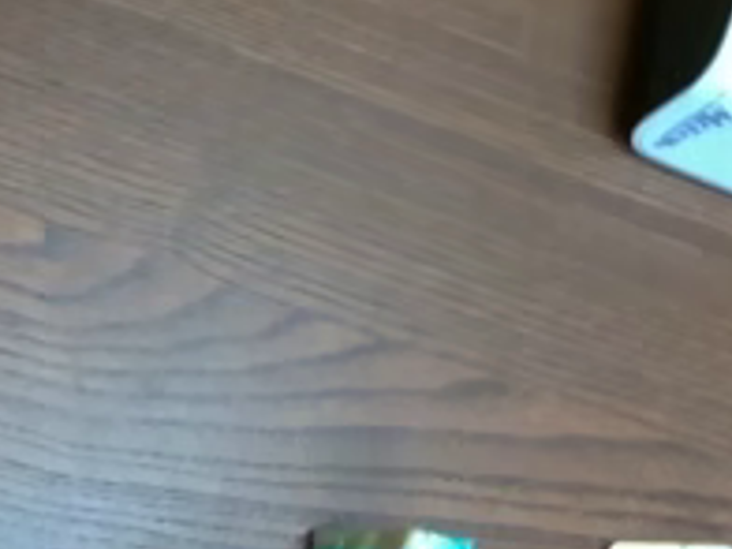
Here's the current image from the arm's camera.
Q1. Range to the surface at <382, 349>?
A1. 46.3 cm.

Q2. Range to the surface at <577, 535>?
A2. 48.5 cm.

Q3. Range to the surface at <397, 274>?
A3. 47.3 cm.

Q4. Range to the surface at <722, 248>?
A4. 55.2 cm.

